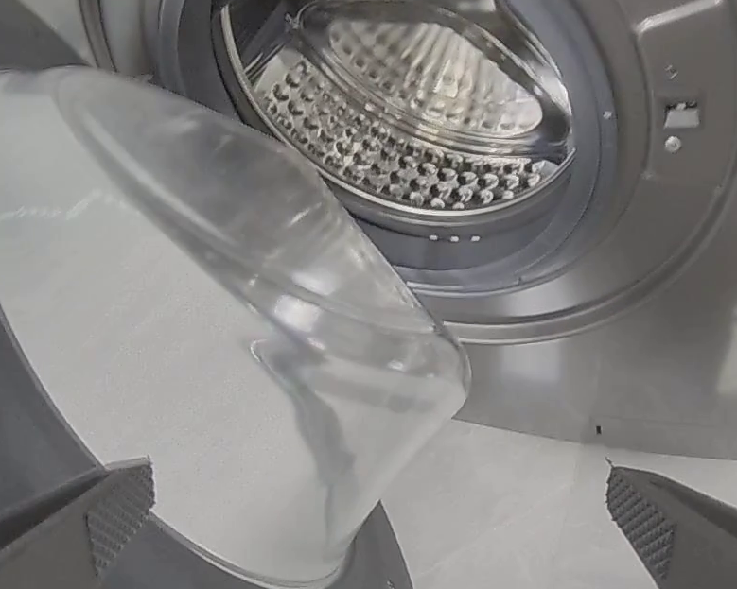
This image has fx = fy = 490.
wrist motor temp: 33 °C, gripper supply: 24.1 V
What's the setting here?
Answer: In front of a front-loading washing machine
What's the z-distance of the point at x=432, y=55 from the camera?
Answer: The camera's distance to the point at x=432, y=55 comes out to 54.1cm.
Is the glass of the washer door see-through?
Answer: Yes, it's transparent.
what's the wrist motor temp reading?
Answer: The wrist motor temp reads 33 °C.
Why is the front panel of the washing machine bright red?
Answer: It isn't red; the front panel is grey.
